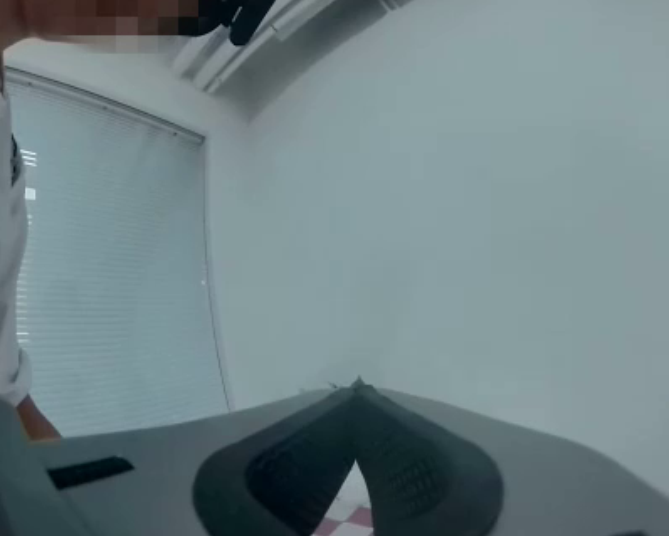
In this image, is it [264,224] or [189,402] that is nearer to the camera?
[189,402]

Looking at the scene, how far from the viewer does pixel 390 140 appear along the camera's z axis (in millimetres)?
864

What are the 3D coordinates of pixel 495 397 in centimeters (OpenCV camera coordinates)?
(46.0, 38.5, 61.4)

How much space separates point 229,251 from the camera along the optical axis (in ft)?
3.95

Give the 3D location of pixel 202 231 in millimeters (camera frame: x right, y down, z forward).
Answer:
(-620, -169, 1127)

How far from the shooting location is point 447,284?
724 millimetres

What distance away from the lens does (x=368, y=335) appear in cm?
87.5

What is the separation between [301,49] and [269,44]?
1.260ft

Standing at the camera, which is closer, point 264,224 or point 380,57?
point 380,57

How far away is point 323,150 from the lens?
105.7cm

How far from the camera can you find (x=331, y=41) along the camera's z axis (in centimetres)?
109.3

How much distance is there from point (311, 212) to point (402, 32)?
0.92 meters

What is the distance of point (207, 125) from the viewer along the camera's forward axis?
122.6cm

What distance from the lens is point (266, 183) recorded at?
1.28 meters

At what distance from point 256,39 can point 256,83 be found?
498 millimetres

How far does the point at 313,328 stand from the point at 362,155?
0.72 metres

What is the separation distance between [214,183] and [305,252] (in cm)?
62.7

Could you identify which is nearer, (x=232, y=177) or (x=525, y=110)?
(x=525, y=110)

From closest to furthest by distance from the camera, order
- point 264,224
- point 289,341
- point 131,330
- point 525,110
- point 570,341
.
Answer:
point 570,341 → point 525,110 → point 131,330 → point 289,341 → point 264,224

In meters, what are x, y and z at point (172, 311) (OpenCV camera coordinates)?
(-0.660, 0.180, 0.949)

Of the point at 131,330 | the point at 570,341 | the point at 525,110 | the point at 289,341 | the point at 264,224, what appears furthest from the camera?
the point at 264,224

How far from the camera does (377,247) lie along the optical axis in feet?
2.88

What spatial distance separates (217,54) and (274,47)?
0.56 metres
